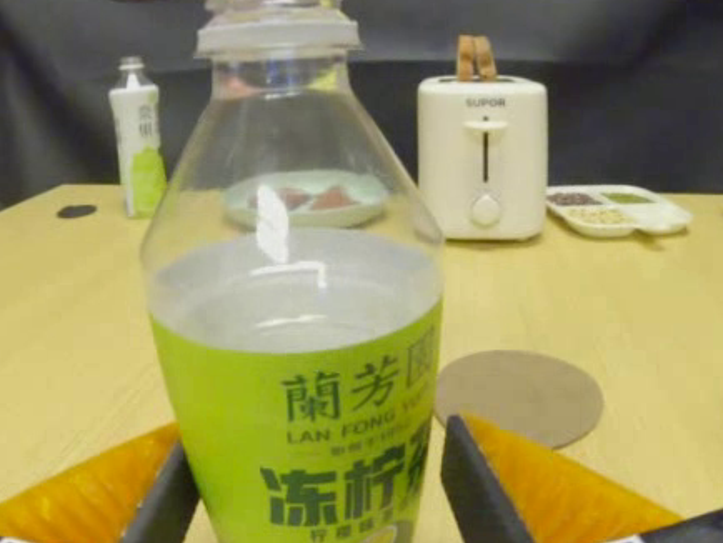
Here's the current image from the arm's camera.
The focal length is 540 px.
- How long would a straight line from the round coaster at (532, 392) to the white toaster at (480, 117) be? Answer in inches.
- It comes to 11.3 inches.
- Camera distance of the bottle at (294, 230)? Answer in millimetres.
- It's roughly 90 millimetres from the lens.
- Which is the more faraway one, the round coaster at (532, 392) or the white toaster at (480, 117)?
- The farther one is the white toaster.
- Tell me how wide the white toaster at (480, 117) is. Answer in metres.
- It measures about 0.118 metres.
